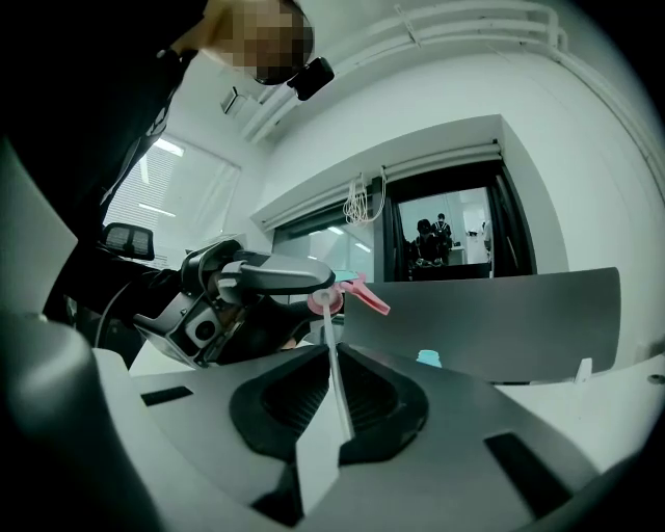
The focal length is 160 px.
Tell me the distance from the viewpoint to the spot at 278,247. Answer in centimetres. 190.8 centimetres.
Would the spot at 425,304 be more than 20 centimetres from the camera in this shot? Yes.
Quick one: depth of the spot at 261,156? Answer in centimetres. 166.8 centimetres.
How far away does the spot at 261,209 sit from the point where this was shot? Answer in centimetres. 143.8 centimetres.
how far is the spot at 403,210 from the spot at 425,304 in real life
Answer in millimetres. 994 millimetres.
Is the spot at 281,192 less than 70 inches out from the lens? Yes.
